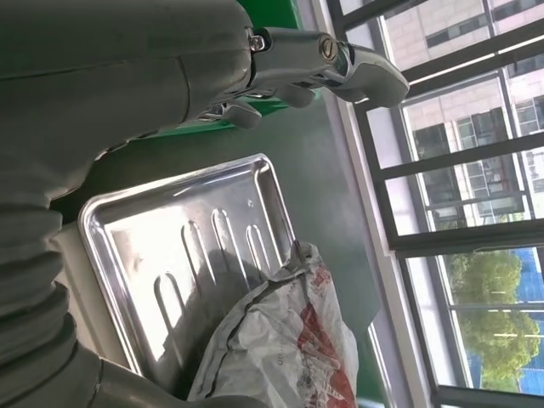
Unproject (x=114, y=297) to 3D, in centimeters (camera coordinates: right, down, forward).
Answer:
(-9.3, 5.5, 21.1)

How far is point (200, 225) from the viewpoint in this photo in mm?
282

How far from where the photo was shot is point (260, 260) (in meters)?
0.34

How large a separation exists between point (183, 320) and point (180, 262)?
0.04 metres

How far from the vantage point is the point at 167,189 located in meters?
0.26

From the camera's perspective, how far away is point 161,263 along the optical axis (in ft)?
0.81

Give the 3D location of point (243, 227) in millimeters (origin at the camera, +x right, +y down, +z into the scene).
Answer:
(-26, 21, 328)

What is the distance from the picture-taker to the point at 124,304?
0.712ft

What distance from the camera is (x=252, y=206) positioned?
0.34 meters

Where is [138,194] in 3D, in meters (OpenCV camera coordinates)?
(-0.088, -0.006, 0.237)

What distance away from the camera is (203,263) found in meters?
0.28

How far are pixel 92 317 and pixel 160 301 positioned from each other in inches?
1.85

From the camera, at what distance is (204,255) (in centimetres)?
28.2

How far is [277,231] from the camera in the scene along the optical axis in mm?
368
